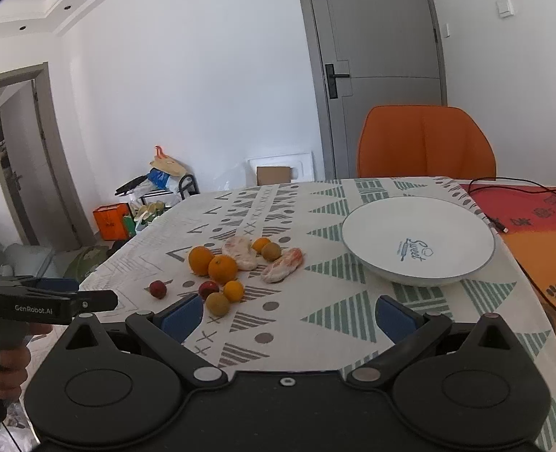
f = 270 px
The distance from the camera to pixel [130, 281] is 38cm.
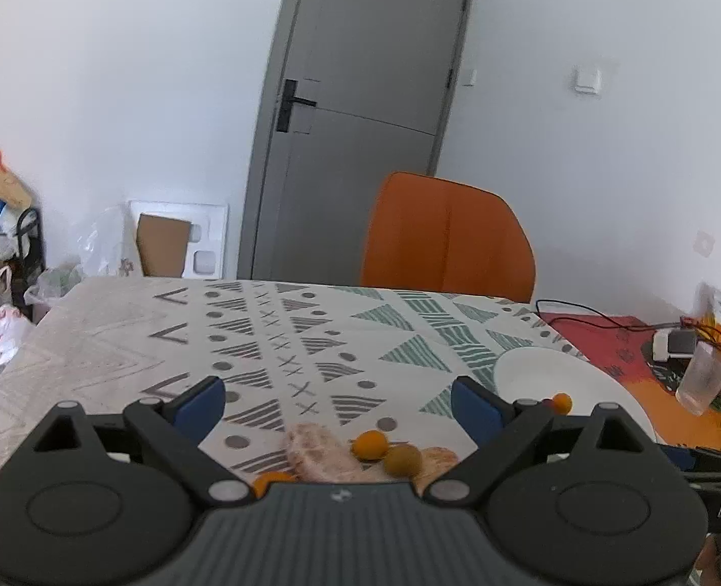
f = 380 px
The distance from the camera to pixel [524, 62] is 117cm.
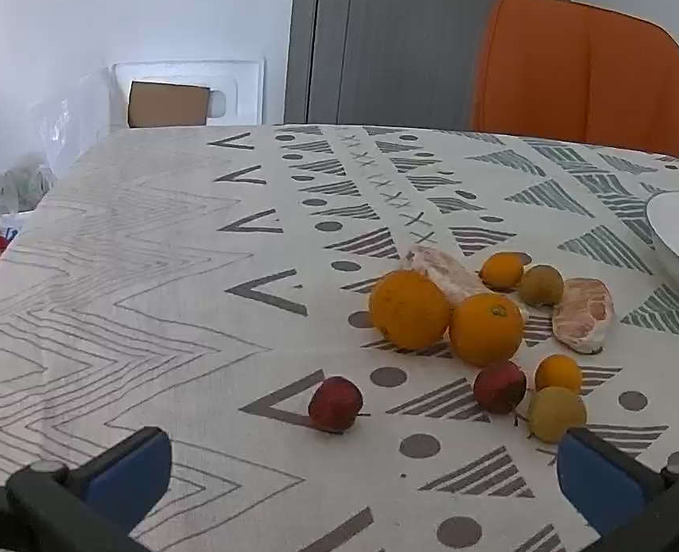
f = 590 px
The distance from the camera to pixel [546, 433] is 25cm.
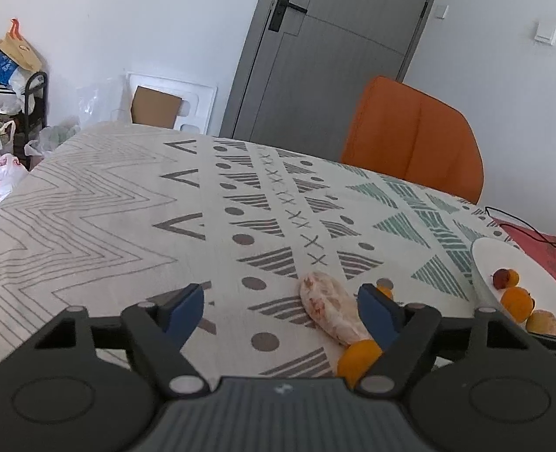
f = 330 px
The distance from the camera to pixel [507, 73] is 92cm.
